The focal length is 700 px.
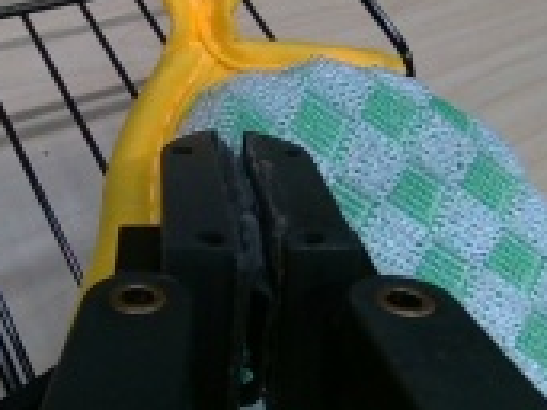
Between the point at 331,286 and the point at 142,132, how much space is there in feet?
0.220

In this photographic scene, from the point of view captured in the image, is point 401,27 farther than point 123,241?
Yes

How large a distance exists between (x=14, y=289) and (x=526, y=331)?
123 mm

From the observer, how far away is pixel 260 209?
0.310ft

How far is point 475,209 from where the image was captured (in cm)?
14.5

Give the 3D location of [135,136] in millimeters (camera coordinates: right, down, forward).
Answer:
(-28, -14, 135)

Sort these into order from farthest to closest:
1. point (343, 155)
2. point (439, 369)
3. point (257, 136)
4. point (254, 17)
point (254, 17), point (343, 155), point (257, 136), point (439, 369)

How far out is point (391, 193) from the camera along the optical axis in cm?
14.1

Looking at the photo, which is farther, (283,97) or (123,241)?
(283,97)

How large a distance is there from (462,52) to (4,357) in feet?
0.714

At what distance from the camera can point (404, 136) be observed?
0.487 ft

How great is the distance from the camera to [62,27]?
0.752ft

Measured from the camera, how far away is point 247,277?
0.280 feet

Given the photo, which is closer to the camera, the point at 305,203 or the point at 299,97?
the point at 305,203

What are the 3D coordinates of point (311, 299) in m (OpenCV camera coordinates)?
(0.004, 0.011, 0.083)

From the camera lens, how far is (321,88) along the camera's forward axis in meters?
0.147

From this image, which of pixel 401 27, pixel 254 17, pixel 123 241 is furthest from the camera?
pixel 401 27

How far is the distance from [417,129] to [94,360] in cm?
10.3

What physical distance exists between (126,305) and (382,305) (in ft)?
0.087

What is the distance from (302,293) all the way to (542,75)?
257mm

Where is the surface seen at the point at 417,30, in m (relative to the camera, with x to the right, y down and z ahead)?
(0.058, -0.072, 0.294)

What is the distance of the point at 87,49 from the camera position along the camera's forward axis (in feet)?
0.750

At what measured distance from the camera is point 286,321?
83 millimetres
